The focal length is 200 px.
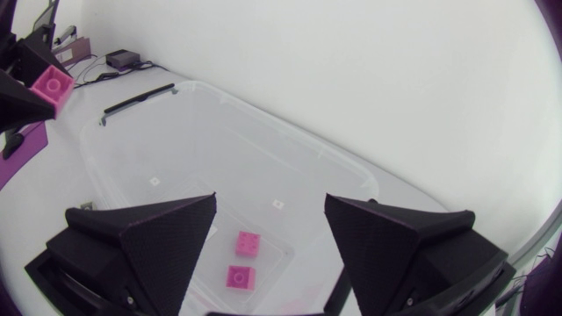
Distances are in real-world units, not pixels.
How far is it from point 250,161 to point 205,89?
11.7cm

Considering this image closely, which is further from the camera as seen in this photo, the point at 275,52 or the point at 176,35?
the point at 176,35

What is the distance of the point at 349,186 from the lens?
0.650 feet

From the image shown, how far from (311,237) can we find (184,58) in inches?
28.02

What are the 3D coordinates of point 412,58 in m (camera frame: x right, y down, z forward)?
(0.311, -0.200, 0.334)

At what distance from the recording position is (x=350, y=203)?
0.08 metres

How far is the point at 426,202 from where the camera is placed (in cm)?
41.9

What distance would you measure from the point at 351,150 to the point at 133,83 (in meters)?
0.78

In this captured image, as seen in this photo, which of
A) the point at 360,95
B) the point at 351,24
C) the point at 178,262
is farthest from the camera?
the point at 360,95

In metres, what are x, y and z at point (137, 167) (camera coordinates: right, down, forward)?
(-0.211, 0.030, 0.259)

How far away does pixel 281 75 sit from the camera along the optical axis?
518mm

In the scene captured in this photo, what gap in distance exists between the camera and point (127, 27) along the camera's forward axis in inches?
28.17

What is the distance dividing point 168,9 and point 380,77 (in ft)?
2.52

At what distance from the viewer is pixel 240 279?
0.686 feet

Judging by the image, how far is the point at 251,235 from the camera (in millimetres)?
264

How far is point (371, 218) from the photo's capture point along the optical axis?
6.4cm

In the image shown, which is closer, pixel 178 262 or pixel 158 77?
pixel 178 262

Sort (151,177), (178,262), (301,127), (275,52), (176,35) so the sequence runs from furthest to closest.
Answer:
(176,35) > (301,127) > (275,52) > (151,177) > (178,262)

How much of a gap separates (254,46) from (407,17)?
1.339 ft

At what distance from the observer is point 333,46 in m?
0.41

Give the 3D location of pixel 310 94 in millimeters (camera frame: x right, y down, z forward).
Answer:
(98, -141, 508)

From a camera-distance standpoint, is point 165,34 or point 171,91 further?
point 165,34

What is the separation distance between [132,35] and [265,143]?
1055 mm
